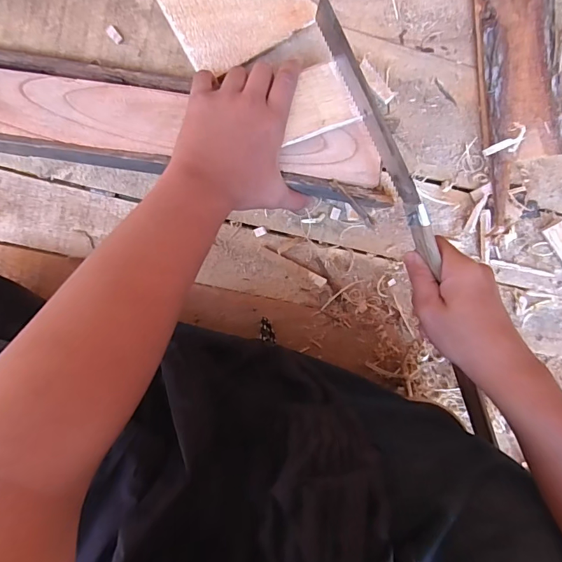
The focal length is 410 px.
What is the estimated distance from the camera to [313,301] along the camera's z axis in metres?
0.455

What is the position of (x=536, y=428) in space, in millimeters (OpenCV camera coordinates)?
(181, 104, 300)

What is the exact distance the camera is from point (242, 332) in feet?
1.492

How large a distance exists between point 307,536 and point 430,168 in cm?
35.9

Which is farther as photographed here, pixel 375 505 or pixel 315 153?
pixel 315 153

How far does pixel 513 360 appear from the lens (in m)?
0.306

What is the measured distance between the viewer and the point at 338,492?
0.272m

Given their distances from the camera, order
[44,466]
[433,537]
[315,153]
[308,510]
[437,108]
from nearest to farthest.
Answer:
[44,466] → [308,510] → [433,537] → [315,153] → [437,108]

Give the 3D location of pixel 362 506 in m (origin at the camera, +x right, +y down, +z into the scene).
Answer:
(0.051, 0.142, 0.269)

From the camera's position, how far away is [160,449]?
11.34 inches

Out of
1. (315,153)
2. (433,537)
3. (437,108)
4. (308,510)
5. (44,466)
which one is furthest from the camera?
(437,108)

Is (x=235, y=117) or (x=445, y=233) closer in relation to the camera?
(x=235, y=117)

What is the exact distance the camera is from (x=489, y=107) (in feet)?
1.369

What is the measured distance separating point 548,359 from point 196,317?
0.421 meters

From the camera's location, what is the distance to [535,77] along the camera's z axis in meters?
0.409

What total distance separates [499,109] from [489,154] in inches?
1.84

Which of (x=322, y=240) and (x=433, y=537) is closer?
(x=433, y=537)

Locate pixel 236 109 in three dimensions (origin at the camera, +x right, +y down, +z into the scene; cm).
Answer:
(-3.6, -13.8, 31.3)

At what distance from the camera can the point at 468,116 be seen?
0.429m

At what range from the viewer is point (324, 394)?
34.0 cm

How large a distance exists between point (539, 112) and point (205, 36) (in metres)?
0.348

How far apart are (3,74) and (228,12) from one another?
0.677 feet

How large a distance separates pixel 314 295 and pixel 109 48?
32.5 cm
